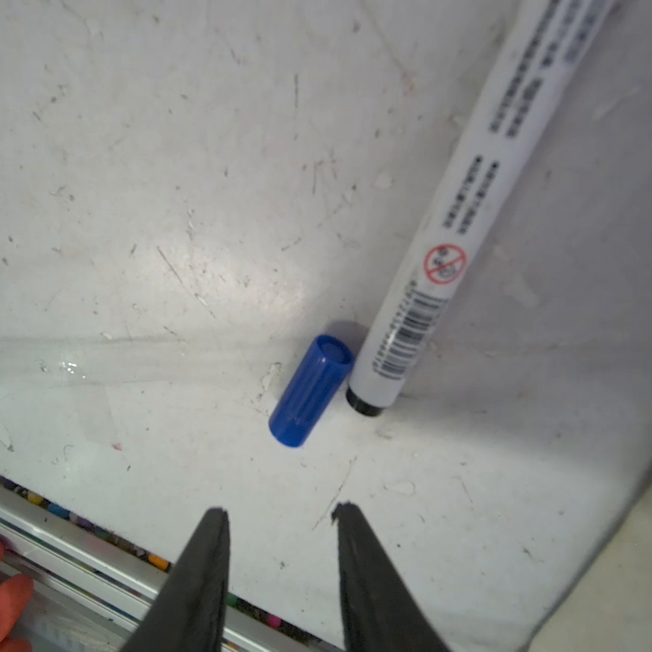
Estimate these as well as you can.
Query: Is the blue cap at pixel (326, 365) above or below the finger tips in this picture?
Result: Above
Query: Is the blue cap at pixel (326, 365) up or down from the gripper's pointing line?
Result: Up
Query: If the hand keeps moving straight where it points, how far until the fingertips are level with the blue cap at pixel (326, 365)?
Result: Around 0.02 metres
